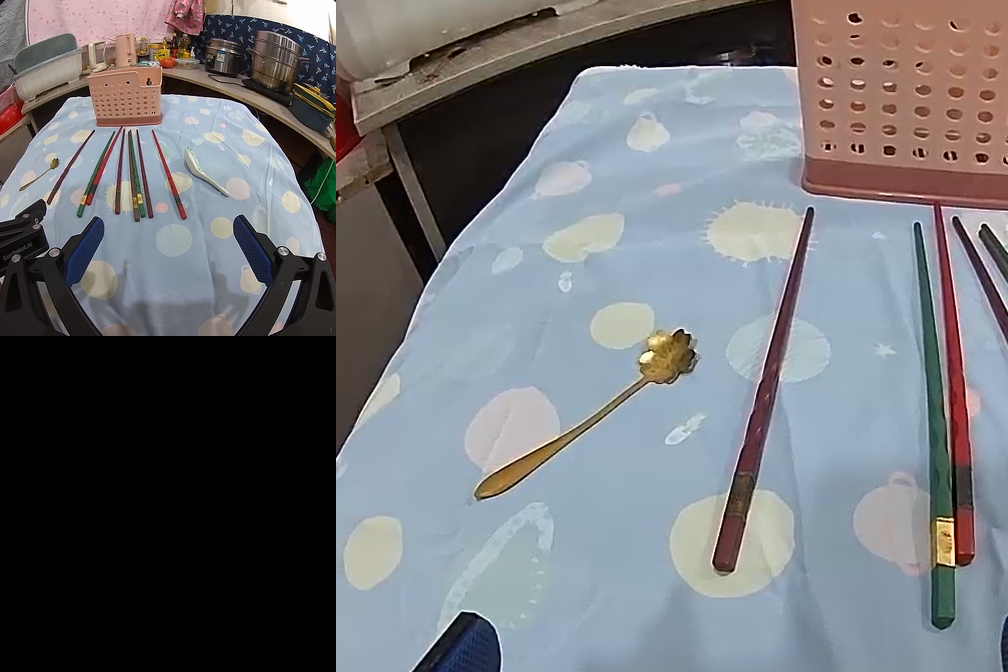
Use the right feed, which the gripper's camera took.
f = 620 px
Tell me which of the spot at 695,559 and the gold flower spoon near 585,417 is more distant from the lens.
gold flower spoon near 585,417
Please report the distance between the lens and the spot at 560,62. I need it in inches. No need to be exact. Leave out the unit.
27
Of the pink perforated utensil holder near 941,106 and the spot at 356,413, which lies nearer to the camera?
pink perforated utensil holder near 941,106
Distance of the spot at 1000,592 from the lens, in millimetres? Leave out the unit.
175
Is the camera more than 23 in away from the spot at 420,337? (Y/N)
N.
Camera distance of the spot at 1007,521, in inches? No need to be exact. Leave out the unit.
8
